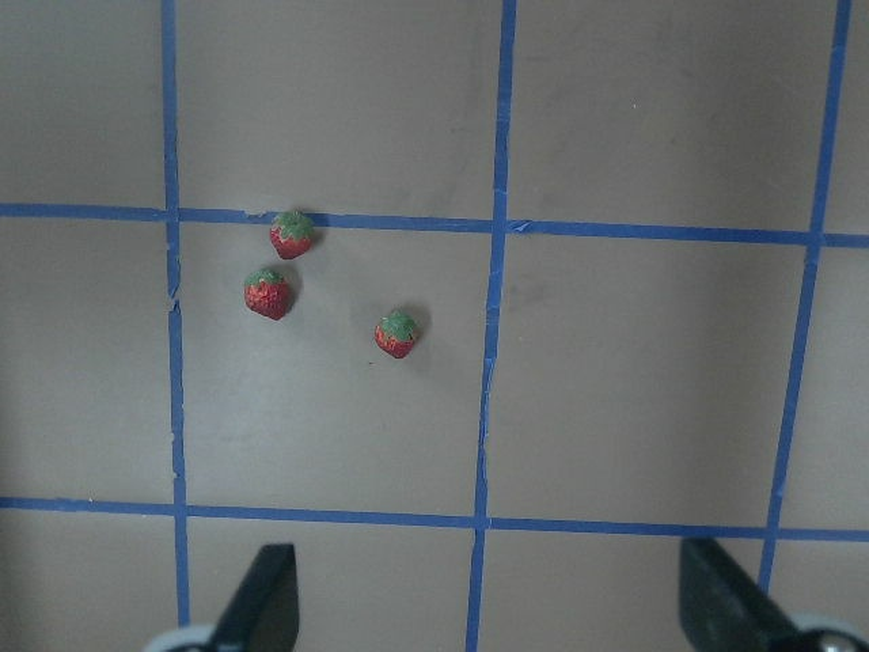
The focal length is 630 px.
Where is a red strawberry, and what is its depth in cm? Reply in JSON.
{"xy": [291, 231], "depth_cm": 44.4}
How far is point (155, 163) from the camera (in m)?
0.465
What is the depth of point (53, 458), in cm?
50.6
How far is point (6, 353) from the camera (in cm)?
49.1
